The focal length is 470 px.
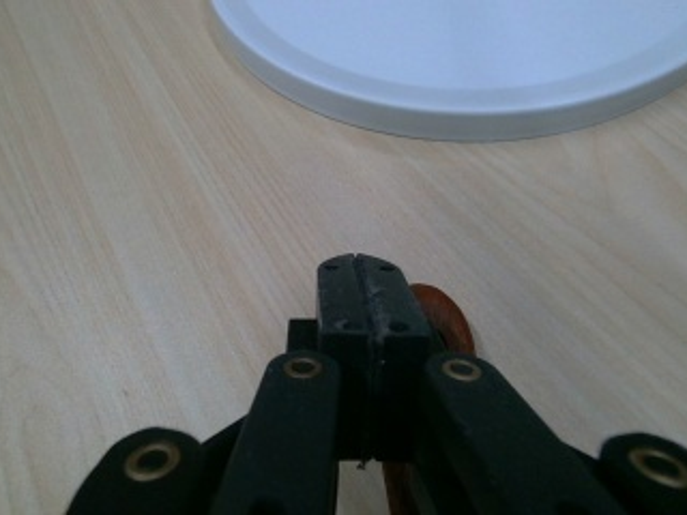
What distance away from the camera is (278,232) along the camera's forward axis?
0.462ft

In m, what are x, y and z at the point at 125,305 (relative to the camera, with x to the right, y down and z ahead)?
(-0.064, 0.014, 0.132)

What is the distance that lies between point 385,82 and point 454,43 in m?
0.028

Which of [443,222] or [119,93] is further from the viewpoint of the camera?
[119,93]

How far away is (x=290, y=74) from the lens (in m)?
0.158

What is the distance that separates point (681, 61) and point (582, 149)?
0.039m

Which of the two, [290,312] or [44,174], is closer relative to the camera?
[290,312]

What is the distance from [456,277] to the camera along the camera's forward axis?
132 millimetres

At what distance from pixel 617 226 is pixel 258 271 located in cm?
10.2

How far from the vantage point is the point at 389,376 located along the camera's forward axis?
74mm

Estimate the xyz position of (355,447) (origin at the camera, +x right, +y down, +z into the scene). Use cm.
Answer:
(0.2, 3.1, 7.6)

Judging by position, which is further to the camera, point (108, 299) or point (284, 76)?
point (284, 76)

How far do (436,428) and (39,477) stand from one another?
10.4 centimetres

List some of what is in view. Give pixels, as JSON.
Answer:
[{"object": "brown wooden utensil", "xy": [439, 316]}]

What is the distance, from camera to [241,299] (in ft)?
0.431

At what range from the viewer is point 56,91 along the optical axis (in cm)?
17.6

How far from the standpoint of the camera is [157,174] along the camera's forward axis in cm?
15.4

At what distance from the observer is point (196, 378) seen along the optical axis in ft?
0.397
